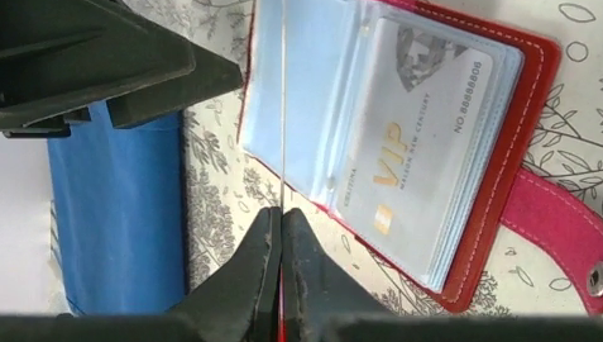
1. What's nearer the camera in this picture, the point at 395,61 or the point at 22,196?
The point at 395,61
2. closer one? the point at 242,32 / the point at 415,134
The point at 415,134
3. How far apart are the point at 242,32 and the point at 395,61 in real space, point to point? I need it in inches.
4.8 inches
